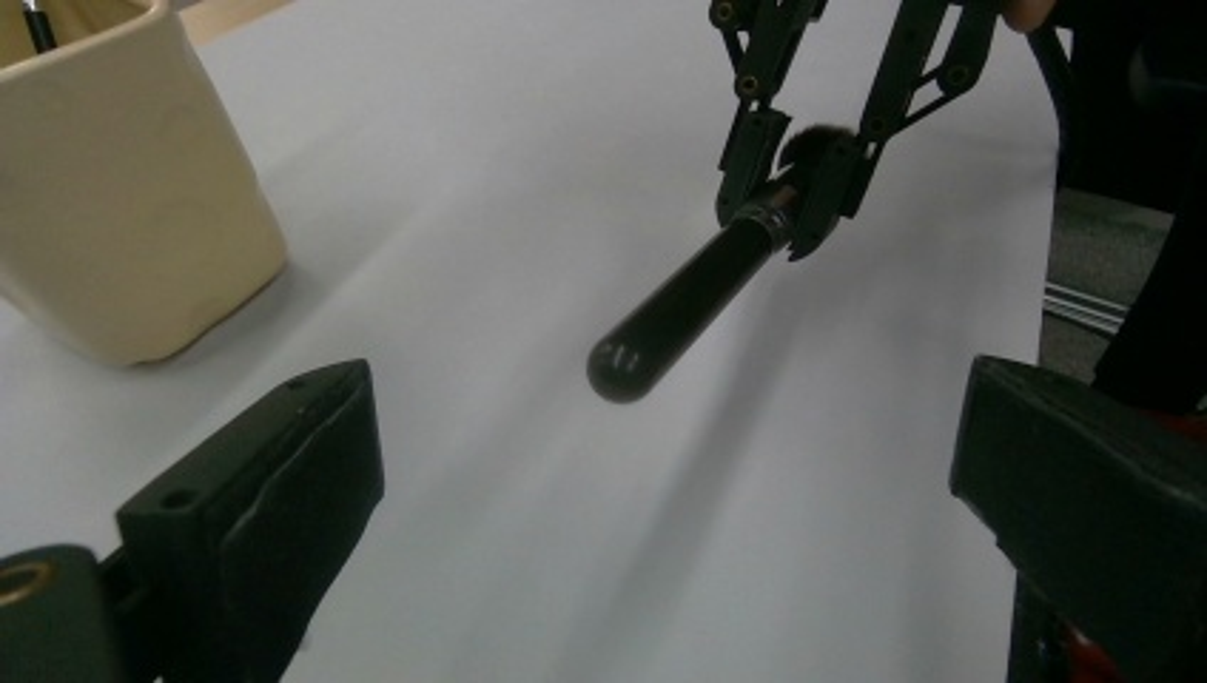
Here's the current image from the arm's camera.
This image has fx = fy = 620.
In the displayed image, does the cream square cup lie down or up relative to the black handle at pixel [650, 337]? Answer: up
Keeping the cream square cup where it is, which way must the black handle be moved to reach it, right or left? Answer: left
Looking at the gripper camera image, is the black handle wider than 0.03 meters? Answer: no
